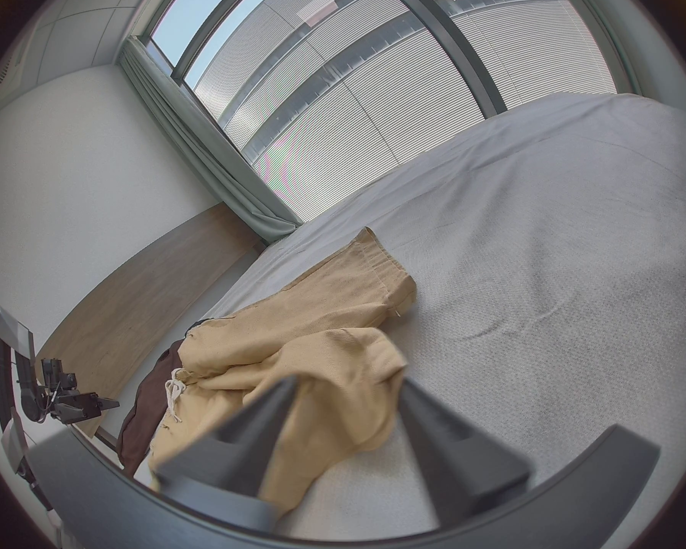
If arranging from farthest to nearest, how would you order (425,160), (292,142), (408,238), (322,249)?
1. (292,142)
2. (425,160)
3. (322,249)
4. (408,238)

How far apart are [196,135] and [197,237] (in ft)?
2.227

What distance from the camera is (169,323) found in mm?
719

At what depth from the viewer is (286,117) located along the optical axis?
37.48 inches

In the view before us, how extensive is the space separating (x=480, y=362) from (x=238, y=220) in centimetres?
147.6

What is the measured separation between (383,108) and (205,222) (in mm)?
1213

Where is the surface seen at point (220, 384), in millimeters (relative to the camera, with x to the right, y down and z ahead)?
(-139, 125, 184)

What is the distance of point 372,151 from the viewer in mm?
971

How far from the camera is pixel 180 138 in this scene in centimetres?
89.7

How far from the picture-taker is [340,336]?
10.4cm

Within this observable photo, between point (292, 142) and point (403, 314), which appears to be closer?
point (403, 314)

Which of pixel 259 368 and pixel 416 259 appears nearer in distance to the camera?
pixel 259 368

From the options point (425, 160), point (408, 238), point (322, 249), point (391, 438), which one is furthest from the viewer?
point (425, 160)

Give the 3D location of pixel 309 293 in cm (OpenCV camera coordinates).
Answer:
(-4.6, 2.5, 26.9)

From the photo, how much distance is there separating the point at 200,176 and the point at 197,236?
48.3 centimetres

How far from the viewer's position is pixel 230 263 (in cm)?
111.3

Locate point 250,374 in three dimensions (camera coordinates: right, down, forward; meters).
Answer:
(-0.085, 0.093, 0.161)

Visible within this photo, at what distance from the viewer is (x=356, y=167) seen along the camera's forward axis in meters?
1.041

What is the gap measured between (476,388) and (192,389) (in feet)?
1.299

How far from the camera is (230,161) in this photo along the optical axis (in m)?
1.004

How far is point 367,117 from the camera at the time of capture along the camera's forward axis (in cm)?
86.7

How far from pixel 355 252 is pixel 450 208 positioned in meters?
0.147
